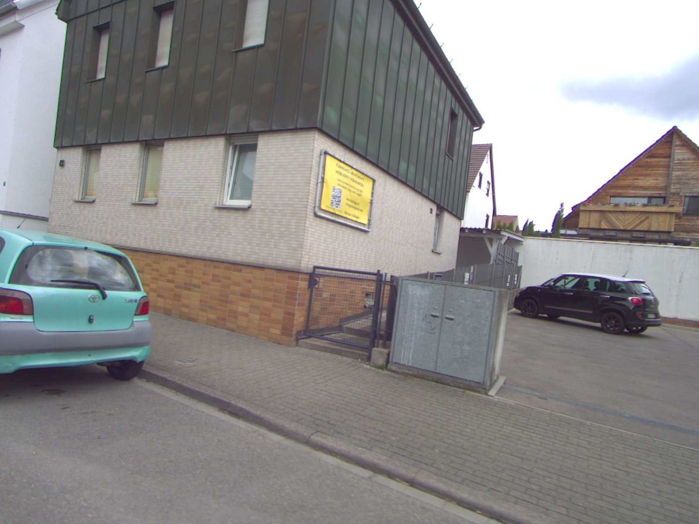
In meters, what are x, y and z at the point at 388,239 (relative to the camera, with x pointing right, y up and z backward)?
(0.87, 0.48, -9.89)

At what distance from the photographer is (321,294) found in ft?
24.7

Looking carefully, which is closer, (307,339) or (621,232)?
(307,339)

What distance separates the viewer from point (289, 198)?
7.26 metres

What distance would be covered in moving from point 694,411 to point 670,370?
2.87m

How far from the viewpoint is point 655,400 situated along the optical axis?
6164mm

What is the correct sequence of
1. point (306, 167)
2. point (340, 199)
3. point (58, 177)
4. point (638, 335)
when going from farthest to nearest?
point (638, 335) > point (58, 177) > point (340, 199) > point (306, 167)

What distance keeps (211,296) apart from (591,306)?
11247 millimetres

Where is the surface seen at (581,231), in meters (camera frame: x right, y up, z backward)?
(13.48, 1.71, -25.72)

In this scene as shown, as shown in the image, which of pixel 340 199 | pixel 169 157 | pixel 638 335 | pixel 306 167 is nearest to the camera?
pixel 306 167

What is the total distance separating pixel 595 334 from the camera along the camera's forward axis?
492 inches

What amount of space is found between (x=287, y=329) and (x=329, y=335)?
3.56 feet

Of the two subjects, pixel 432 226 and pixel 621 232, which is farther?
pixel 621 232

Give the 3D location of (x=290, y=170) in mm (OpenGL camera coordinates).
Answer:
(-1010, 1491, -7318)

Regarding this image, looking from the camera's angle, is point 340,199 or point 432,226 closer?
point 340,199

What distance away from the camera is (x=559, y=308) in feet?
46.4

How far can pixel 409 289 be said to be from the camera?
242 inches

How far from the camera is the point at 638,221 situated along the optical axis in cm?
2494

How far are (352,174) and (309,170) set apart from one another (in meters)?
1.29

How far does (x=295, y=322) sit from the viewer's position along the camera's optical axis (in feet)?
23.0

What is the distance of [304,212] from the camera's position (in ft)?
23.3

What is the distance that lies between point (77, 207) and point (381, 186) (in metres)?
7.43

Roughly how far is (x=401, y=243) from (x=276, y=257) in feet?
13.6
